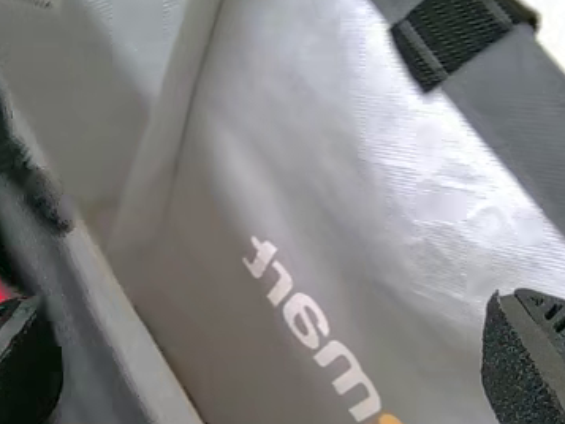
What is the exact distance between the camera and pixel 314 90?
23.3 cm

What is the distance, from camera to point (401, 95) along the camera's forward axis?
0.684 ft

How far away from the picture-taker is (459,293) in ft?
0.679

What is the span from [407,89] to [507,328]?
122 millimetres

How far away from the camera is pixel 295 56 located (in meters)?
0.237

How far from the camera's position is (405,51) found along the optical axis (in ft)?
0.666

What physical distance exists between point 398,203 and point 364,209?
1.5 cm

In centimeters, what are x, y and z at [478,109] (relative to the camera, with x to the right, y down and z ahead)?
(6.0, -3.1, 19.1)

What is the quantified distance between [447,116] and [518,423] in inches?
4.85

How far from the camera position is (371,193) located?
223 mm

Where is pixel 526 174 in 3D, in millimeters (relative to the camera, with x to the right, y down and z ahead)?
(74, -11, 186)

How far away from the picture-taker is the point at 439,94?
19.9cm

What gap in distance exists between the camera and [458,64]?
192 mm

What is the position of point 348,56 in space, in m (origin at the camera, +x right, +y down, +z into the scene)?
(0.023, -0.053, 0.219)

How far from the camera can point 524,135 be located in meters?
0.184
